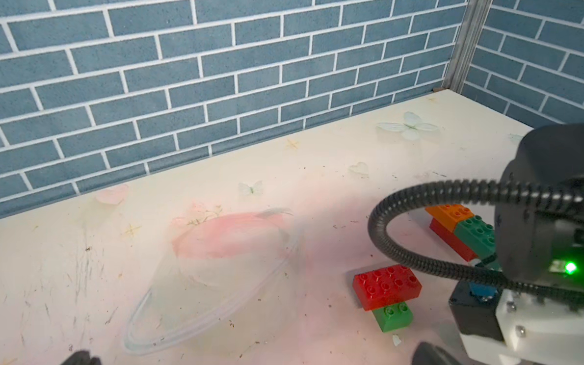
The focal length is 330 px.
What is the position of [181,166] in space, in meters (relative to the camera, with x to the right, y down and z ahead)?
(-0.198, -0.026, 0.566)

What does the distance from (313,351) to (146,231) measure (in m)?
0.269

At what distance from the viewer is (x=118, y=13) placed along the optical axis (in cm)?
42.5

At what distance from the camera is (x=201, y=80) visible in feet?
1.766

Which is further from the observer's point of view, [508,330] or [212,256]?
[212,256]

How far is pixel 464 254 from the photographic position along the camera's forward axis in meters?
0.452

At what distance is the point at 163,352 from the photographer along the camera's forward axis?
34.2cm

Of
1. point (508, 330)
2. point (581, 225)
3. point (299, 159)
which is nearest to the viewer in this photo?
point (581, 225)

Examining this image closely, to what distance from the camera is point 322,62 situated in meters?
0.643

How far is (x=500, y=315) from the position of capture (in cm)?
21.8

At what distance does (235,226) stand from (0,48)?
0.378 m

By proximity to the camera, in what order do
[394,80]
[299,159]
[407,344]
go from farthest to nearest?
[394,80] → [299,159] → [407,344]

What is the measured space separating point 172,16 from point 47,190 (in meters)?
0.335

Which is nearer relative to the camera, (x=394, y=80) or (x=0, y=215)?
(x=0, y=215)

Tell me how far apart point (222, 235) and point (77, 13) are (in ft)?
1.121

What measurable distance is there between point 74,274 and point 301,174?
355mm

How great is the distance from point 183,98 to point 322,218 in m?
0.295

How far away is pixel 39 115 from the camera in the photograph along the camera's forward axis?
0.443 m

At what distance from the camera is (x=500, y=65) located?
0.767 metres

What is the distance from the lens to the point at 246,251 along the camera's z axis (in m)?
0.441

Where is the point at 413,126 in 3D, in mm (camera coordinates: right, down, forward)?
(239, -106, 692)

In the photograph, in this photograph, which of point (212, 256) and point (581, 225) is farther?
point (212, 256)

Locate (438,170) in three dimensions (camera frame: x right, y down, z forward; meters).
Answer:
(0.242, -0.020, 0.587)
